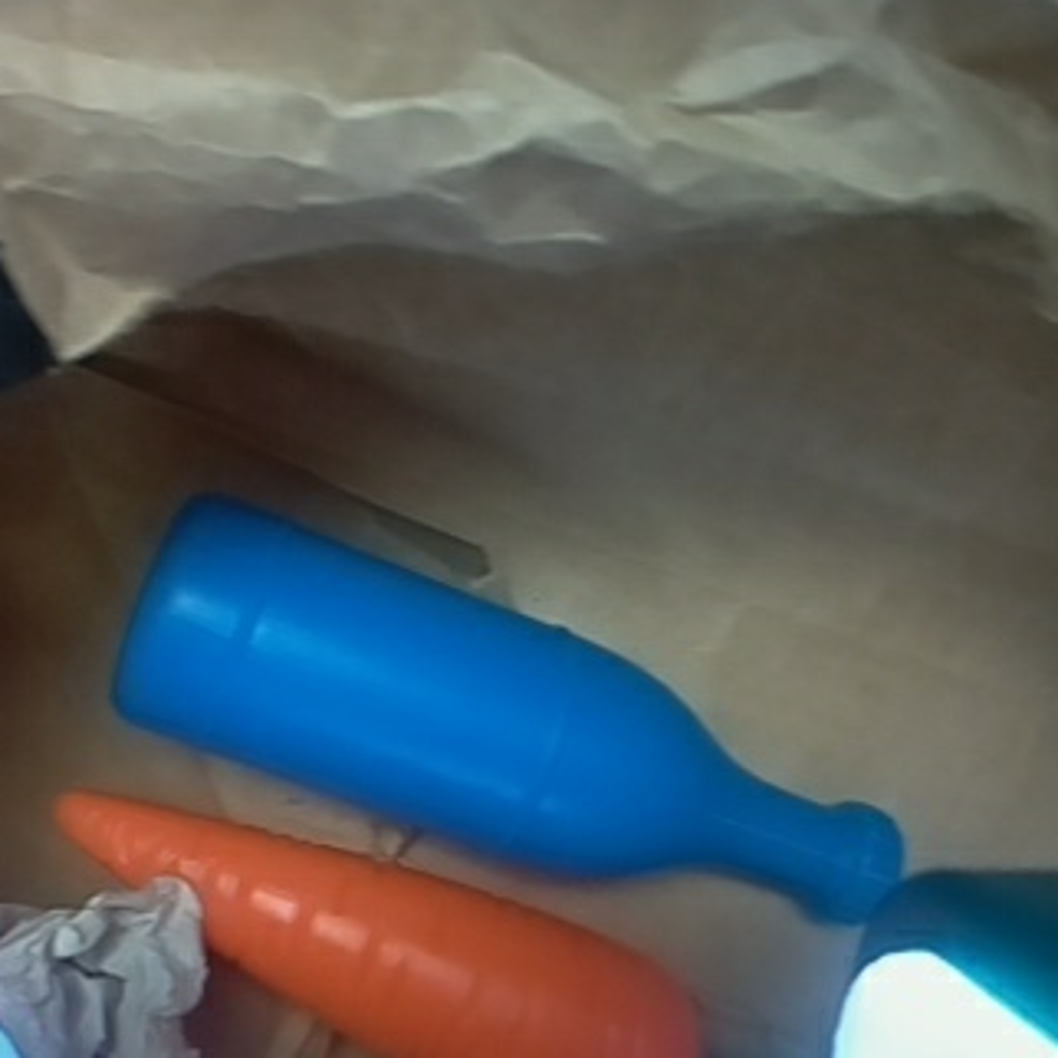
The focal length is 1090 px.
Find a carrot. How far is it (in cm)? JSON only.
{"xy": [425, 977], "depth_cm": 14.6}
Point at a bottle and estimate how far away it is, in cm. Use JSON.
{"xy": [455, 708], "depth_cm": 14.0}
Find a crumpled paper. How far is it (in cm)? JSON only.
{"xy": [126, 1043], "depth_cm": 13.2}
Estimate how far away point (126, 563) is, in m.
0.176
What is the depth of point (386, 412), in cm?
17.0
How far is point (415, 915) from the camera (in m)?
0.148
